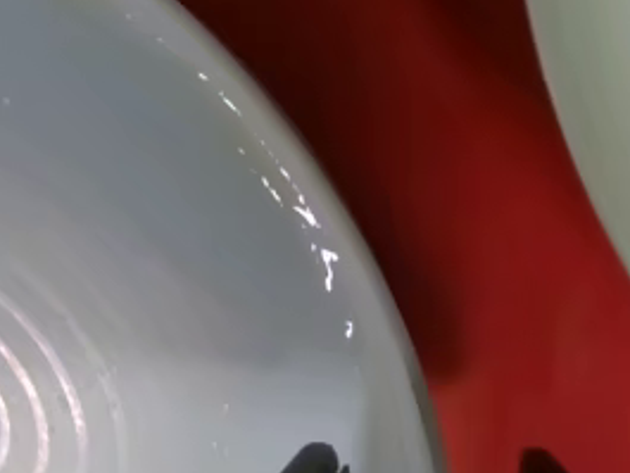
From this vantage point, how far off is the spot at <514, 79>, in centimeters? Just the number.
9.4
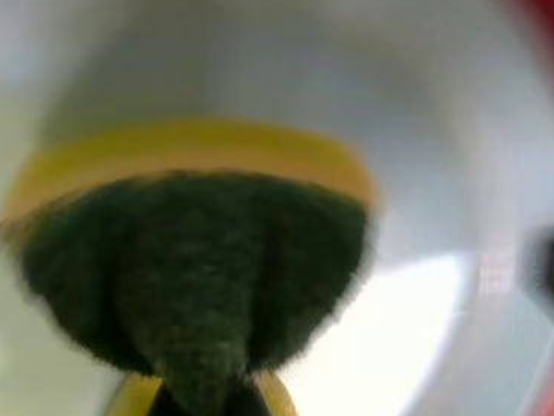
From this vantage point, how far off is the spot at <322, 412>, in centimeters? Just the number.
14.1
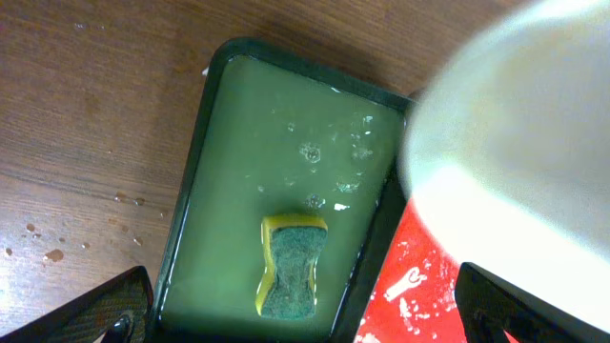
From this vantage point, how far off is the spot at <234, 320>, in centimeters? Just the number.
29.8
